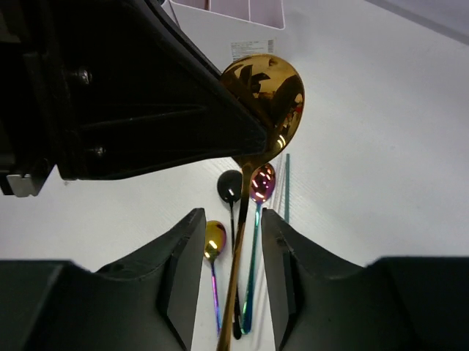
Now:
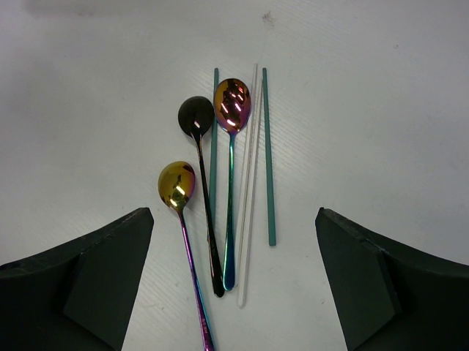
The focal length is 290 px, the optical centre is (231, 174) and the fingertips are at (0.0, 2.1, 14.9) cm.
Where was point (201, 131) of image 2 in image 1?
[234, 198]
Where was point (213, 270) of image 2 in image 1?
[234, 317]
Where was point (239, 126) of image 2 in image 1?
[265, 198]
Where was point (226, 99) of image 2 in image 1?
[257, 177]
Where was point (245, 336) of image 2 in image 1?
out of view
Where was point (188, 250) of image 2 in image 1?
[215, 296]
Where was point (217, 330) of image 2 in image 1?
out of view
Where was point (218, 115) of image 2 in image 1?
[249, 189]
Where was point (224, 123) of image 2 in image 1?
[253, 194]
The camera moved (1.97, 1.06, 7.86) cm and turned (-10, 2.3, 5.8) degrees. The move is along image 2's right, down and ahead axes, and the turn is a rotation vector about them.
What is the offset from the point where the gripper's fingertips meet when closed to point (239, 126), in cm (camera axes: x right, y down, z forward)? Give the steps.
Match in image 1: (265, 198)
Lens distortion: small
Without the rotation = (265, 198) rotated by (10, -2.3, -5.8) degrees = (253, 144)
Disparity in y = 144 - 126 = 18 px
Pixels from centre = 144 - 174 = -30 px
Depth = (focal length · move down - pixels from centre · move ahead) / disparity = (290 · 1.06 - (-30) · 7.86) / 18 = (307.4 - (-235.8)) / 18 = 543.2 / 18 = 30.2 cm
Right of the camera = (x - centre x) · depth / focal length = (239 - 231) · 30.2 / 290 = 0.8 cm
Down from the camera = (y - centre y) · depth / focal length = (126 - 174) · 30.2 / 290 = -5.0 cm
From the fingertips = (right, down, depth) - fingertips = (0.8, -5.0, 30.2) - (0.0, 2.1, 14.9) = (0.8, -7.1, 15.3) cm
Would closing now pinch that exact spot? no
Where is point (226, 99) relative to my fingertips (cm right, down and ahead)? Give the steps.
Match in image 1: (257, 177)
Lens distortion: small
Without the rotation = (257, 177) rotated by (10, -2.3, -5.8) degrees = (243, 124)
Disparity in y = 124 - 99 = 25 px
Pixels from centre = 124 - 174 = -50 px
Depth = (focal length · move down - pixels from centre · move ahead) / disparity = (290 · 1.06 - (-50) · 7.86) / 25 = (307.4 - (-393)) / 25 = 700.4 / 25 = 28.0 cm
Right of the camera = (x - centre x) · depth / focal length = (226 - 231) · 28.0 / 290 = -0.5 cm
Down from the camera = (y - centre y) · depth / focal length = (99 - 174) · 28.0 / 290 = -7.2 cm
From the fingertips = (right, down, depth) - fingertips = (-0.5, -7.2, 28.0) - (0.0, 2.1, 14.9) = (-0.5, -9.3, 13.1) cm
Would closing now pinch that exact spot? no
